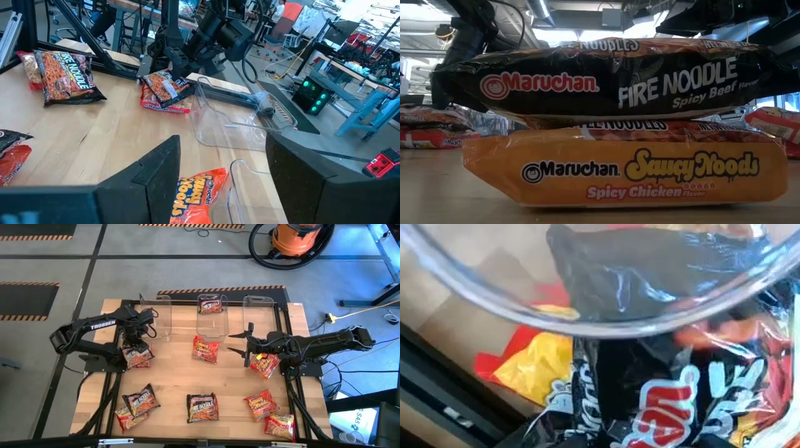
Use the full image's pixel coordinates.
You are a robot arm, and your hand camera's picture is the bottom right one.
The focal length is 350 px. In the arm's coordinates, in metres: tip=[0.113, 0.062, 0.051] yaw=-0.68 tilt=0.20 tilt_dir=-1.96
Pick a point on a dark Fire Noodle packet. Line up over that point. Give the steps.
Dark Fire Noodle packet: at (682, 436)
Spot straight below the gripper: (642, 446)
Offset right in the picture ≈ 0.011 m
Offset up in the picture ≈ 0.007 m
Picture right, in the arm's axes = (cos(yaw), sin(yaw)) = (cos(-0.68), sin(-0.68)) = (0.778, -0.629)
Picture up, in the arm's axes = (-sin(yaw), cos(yaw)) = (0.629, 0.778)
Move = offset right × picture right + offset up × picture up = 0.011 × (0.778, -0.629) + 0.007 × (0.629, 0.778) = (0.013, -0.001) m
Target = tip + move = (0.113, 0.062) + (0.013, -0.001) = (0.126, 0.061) m
Distance to move = √(0.013² + (-0.001)²) = 0.013 m
Lined up before moving (within 0.02 m)? 0.013 < 0.02, so yes
